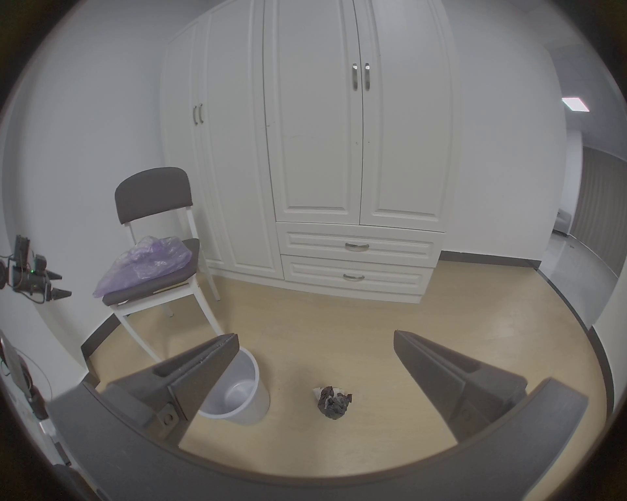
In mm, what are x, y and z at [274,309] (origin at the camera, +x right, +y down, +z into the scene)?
(-216, 324, 894)

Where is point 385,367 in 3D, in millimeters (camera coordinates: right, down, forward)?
(289, 472, 575)

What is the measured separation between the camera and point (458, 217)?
105.1 centimetres

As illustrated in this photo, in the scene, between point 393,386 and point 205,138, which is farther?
point 205,138

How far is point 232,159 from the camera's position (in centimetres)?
71.2

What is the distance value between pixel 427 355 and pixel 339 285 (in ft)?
2.84

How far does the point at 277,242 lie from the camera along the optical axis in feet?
2.87

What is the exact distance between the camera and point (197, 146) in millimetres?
711

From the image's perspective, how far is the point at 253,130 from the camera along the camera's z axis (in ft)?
2.05

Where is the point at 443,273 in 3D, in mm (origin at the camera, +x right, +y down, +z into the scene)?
(978, 167, 1080)

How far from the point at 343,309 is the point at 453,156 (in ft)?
2.87

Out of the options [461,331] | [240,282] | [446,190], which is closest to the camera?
[446,190]

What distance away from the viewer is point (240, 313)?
2.830ft

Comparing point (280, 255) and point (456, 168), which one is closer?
point (456, 168)

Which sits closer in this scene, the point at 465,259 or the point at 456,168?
the point at 456,168

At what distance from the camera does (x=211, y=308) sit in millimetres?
892

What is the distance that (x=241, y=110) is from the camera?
0.59m

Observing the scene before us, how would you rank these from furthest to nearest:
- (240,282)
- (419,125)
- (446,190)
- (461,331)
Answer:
(240,282), (461,331), (446,190), (419,125)

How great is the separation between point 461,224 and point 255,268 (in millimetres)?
1561

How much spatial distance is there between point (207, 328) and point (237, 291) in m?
0.32

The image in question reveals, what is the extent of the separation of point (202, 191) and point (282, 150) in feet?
1.81

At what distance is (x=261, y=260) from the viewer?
0.97 metres

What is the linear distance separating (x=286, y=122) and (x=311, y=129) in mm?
110
